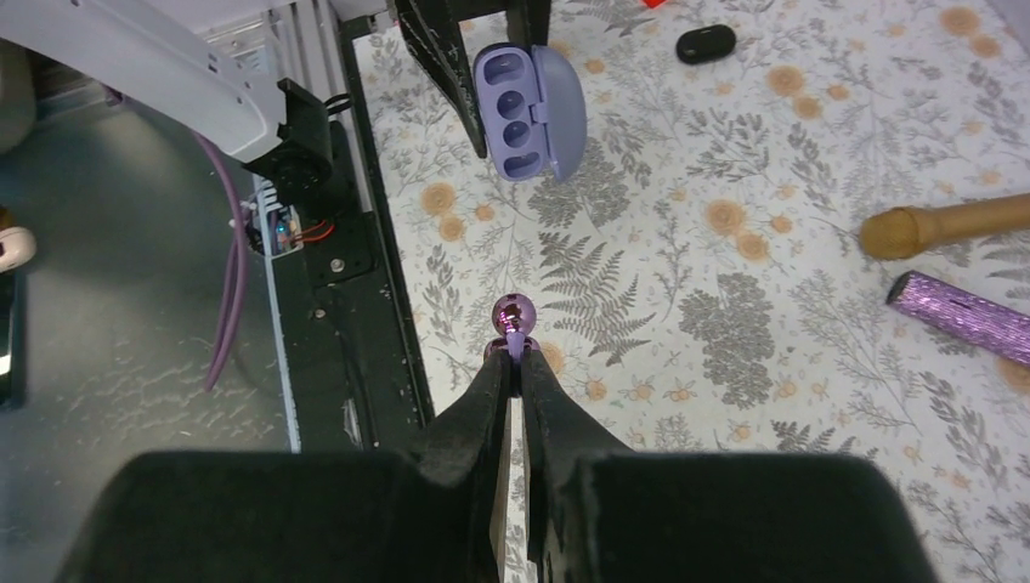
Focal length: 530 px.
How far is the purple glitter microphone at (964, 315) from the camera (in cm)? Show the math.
True size ≈ 3.7 cm
Edge pixels: (956, 336), (973, 295)
Apparent size = √((973 − 956)² + (336 − 295)²) = 44 px
Depth = focal length × true size ÷ apparent size = 530 × 3.7 ÷ 44 = 44.6 cm
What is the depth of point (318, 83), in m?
0.644
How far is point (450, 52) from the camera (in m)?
0.237
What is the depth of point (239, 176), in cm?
61.6
